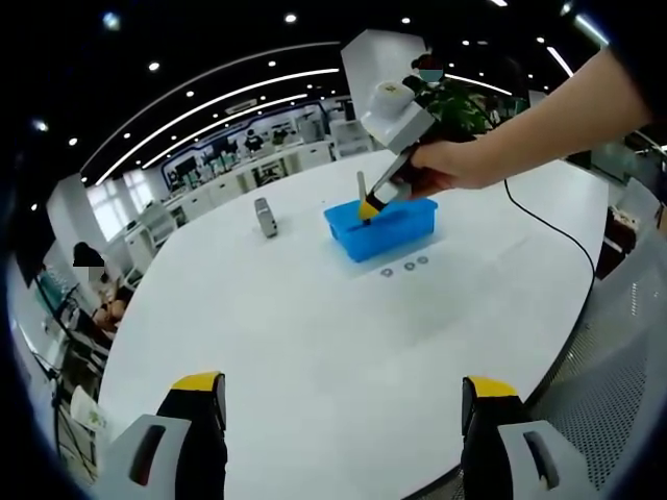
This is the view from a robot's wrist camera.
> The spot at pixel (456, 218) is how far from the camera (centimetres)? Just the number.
37.8
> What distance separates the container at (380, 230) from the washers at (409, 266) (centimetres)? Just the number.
6.4
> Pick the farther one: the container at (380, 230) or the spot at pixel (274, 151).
spot at pixel (274, 151)
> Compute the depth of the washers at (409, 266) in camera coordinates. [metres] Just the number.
0.301
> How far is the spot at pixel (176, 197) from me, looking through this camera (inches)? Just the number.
143.5
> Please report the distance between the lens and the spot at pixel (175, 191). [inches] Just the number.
150.2
